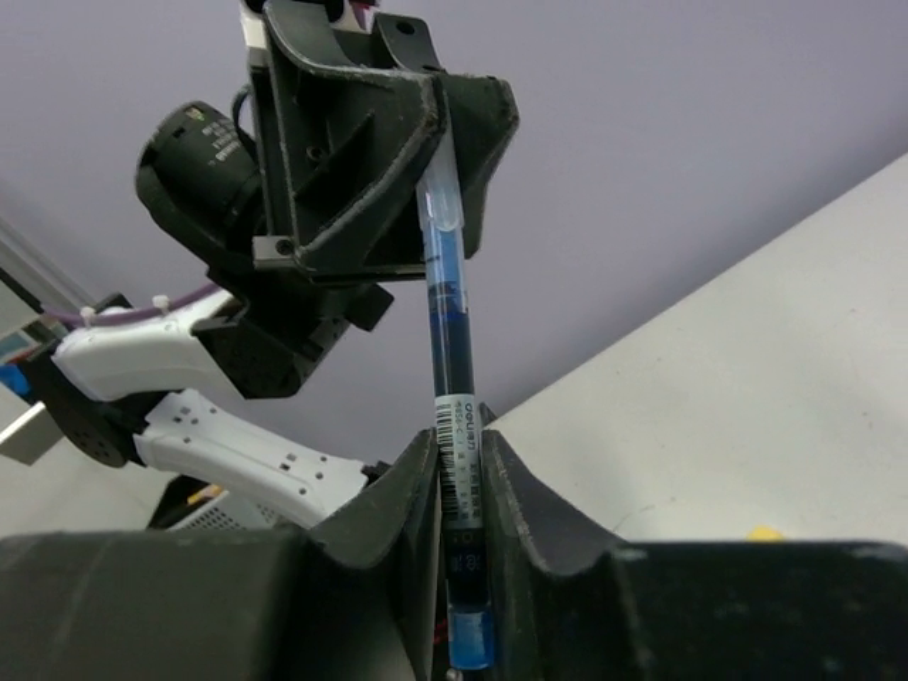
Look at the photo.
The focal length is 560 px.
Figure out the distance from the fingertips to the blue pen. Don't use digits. Five centimetres
